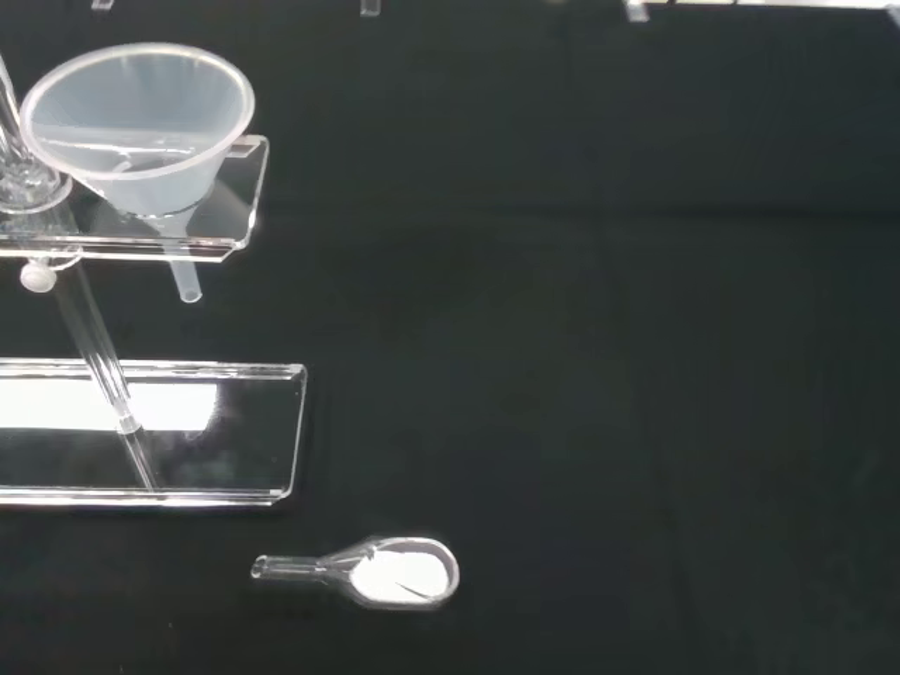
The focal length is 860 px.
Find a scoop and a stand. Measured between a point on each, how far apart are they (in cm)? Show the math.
Scoop: pixel (369, 571), depth ≈ 44.8 cm
Stand: pixel (155, 429), depth ≈ 51.1 cm
Gap in the image plane ≈ 14.9 cm
Depth gap = 51.1 - 44.8 = 6.3 cm
Distance = sqrt(gap in the image plane^2 + depth gap^2) = sqrt(14.9^2 + 6.3^2) = 16.2 cm
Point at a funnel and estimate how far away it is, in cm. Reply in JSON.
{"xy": [137, 123], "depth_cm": 38.0}
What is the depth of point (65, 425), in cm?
51.1
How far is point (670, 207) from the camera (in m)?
0.67
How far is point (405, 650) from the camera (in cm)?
43.0
